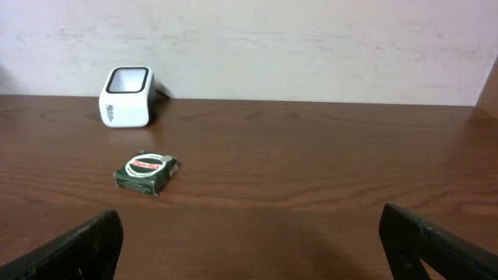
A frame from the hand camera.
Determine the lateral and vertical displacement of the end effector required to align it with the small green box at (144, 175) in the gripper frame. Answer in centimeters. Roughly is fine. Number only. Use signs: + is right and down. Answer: [-13, 11]
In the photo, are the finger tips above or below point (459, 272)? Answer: above
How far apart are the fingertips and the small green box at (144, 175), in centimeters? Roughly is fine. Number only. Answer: 27
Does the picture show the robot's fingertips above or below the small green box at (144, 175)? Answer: below
